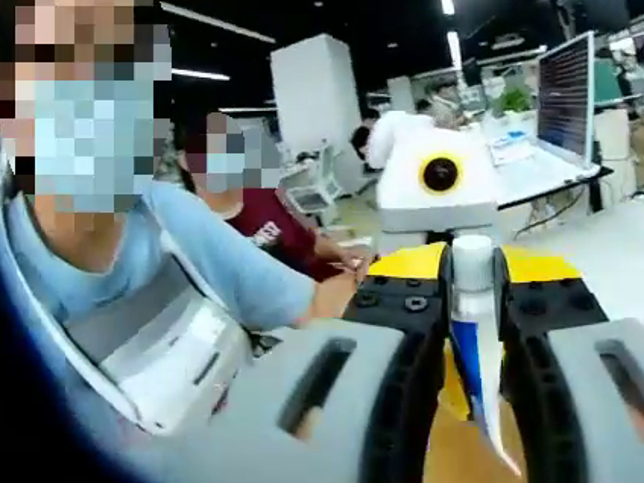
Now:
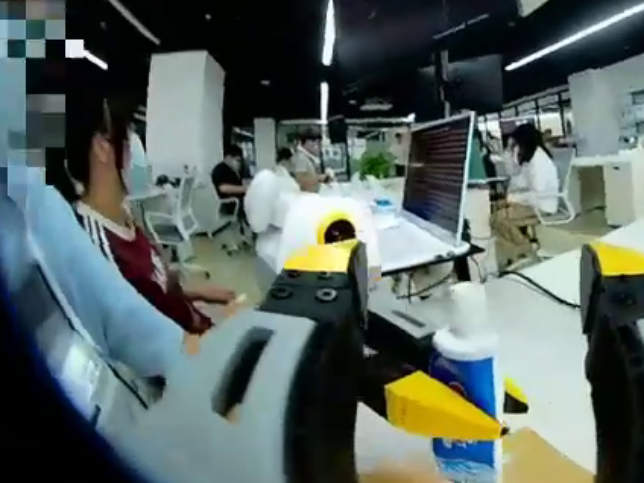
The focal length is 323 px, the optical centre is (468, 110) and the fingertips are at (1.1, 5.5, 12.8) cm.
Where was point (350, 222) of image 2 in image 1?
[454, 163]
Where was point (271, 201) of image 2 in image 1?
[385, 157]
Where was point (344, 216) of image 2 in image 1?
[446, 157]
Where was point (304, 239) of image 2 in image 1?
[404, 190]
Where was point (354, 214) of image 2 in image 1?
[464, 154]
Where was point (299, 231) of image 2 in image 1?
[399, 182]
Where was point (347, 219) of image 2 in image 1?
[450, 159]
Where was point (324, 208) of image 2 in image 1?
[426, 154]
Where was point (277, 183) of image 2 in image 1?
[388, 139]
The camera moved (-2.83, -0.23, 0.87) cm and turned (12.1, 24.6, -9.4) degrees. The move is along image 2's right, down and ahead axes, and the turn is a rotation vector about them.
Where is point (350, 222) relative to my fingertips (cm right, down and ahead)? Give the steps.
Match in image 1: (454, 163)
Lens distortion: too large to triangulate
Estimated depth ≈ 17.5 cm
Right of the camera ≈ -7.1 cm
Down from the camera ≈ 6.7 cm
Offset = (right, down, depth) - fingertips = (-7.1, 6.7, 17.5) - (1.1, 5.5, 12.8) = (-8.2, 1.2, 4.7) cm
Would closing now pinch that exact spot? no
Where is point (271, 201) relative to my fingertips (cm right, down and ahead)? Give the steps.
Match in image 1: (385, 157)
Lens distortion: too large to triangulate
Estimated depth ≈ 15.8 cm
Right of the camera ≈ -11.6 cm
Down from the camera ≈ 5.3 cm
Offset = (right, down, depth) - fingertips = (-11.6, 5.3, 15.8) - (1.1, 5.5, 12.8) = (-12.7, -0.2, 3.0) cm
Would closing now pinch that exact spot? no
